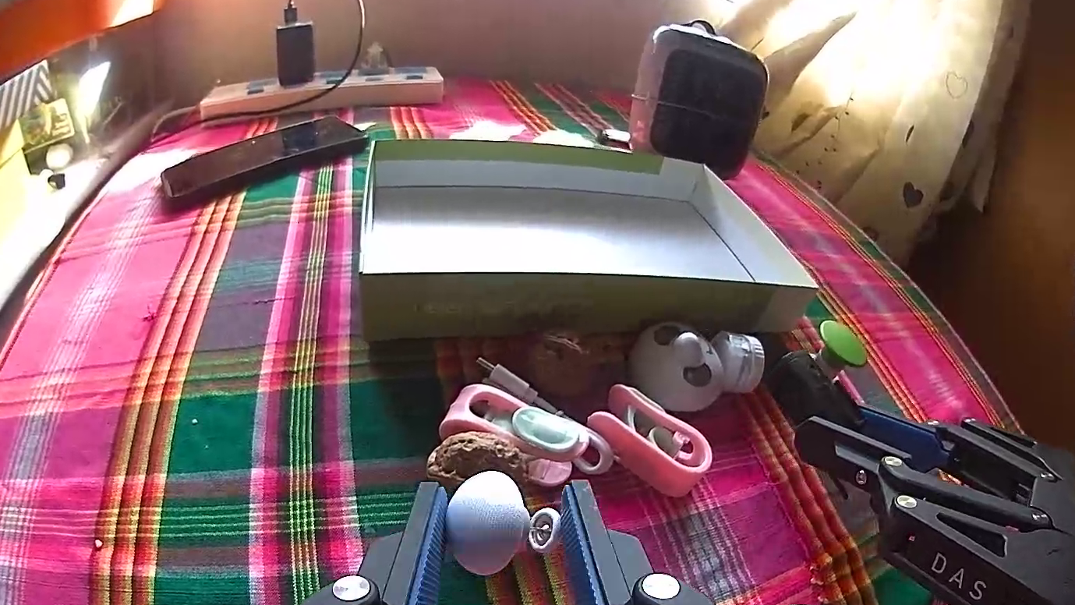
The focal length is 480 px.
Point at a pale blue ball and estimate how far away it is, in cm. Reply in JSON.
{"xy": [486, 521], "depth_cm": 10.9}
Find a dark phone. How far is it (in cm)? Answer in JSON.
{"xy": [264, 156], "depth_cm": 29.6}
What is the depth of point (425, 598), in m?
0.08
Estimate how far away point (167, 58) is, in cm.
41.1
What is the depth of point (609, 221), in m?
0.30
